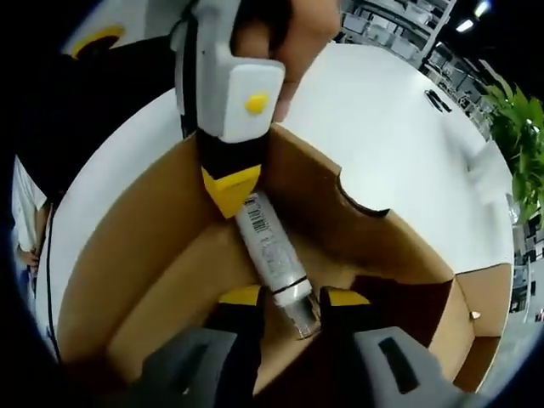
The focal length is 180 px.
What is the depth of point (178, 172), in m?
0.088
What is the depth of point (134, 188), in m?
0.067
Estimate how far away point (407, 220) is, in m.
0.181
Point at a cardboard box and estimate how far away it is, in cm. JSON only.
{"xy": [155, 265], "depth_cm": 11.4}
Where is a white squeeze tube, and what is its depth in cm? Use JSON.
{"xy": [273, 254], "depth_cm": 11.7}
